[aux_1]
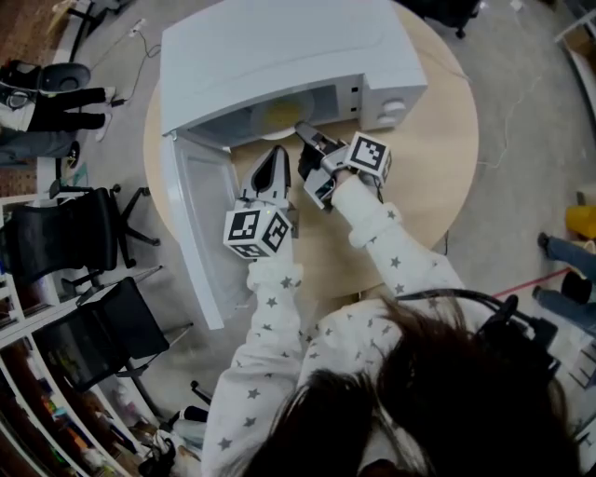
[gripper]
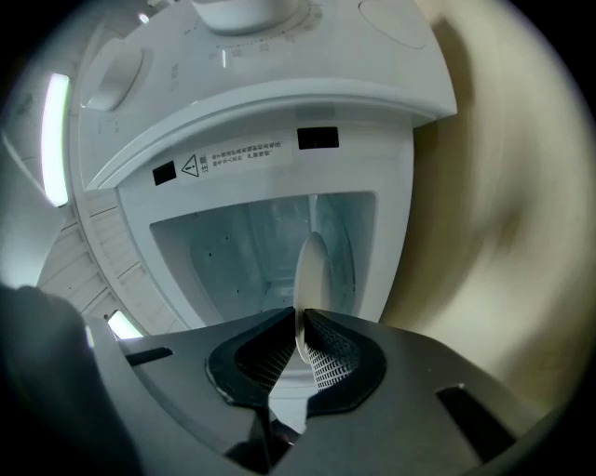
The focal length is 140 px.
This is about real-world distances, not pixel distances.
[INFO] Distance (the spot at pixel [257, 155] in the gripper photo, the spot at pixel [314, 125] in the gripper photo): 38 mm.
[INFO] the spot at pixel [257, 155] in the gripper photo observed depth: 75 mm.
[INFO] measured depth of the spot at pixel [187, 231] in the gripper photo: 134 mm.
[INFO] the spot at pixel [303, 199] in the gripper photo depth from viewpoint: 340 mm.
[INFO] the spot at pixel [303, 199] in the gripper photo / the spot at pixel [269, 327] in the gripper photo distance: 306 mm.
